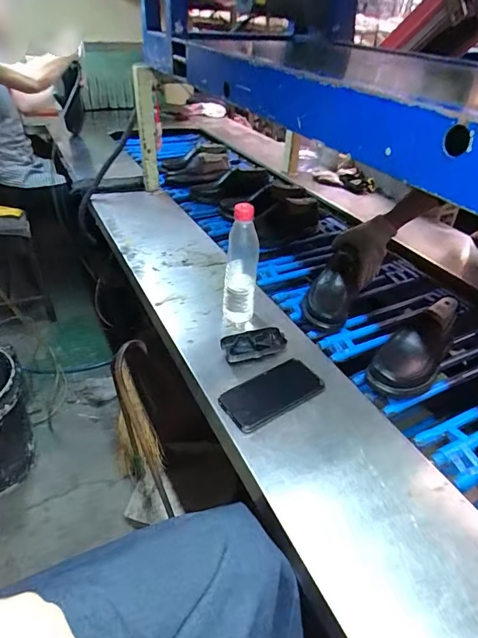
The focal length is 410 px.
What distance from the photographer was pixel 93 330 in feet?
5.92

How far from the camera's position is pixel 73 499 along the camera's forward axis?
50.35 inches

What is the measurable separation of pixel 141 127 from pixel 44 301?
1.02 m

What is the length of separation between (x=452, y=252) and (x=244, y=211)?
1018mm

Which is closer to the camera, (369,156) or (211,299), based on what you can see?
(369,156)

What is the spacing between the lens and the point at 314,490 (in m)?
0.53

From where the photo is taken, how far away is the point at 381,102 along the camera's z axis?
18.70 inches

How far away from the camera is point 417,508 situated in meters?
0.52

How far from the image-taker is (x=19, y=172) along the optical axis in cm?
172.3

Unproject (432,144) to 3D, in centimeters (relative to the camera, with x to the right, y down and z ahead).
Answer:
(20.0, -18.1, 42.3)

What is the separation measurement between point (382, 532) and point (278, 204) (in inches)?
35.88

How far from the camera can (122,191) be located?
1.33 m

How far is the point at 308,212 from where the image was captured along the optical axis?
121.8cm

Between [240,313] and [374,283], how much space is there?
1.346 feet

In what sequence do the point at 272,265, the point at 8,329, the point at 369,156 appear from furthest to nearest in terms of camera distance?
the point at 8,329 → the point at 272,265 → the point at 369,156

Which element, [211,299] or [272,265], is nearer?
[211,299]

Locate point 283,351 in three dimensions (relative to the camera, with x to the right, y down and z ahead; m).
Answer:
(0.079, 0.056, 0.720)

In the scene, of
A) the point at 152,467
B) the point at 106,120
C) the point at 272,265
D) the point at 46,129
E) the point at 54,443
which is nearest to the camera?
the point at 272,265

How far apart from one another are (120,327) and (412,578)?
5.040 ft

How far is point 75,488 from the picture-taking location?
1304 millimetres

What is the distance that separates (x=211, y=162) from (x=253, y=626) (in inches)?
58.65

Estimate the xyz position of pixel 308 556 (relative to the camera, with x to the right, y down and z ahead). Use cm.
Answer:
(8.0, 27.4, 47.1)

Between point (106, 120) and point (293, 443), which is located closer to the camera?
point (293, 443)
